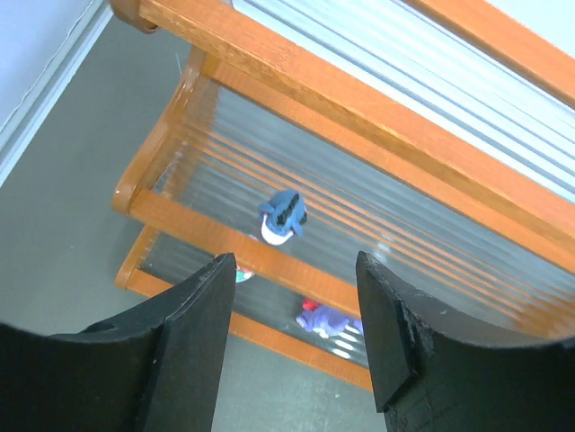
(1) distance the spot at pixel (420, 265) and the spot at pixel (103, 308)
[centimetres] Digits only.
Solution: 36.5
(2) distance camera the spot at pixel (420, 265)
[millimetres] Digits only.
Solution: 445
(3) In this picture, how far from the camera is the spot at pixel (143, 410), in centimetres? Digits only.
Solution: 6.8
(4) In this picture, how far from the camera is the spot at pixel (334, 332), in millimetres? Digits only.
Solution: 342
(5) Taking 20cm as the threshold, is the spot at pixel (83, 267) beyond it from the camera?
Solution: yes
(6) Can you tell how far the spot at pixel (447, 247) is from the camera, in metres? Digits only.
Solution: 0.455
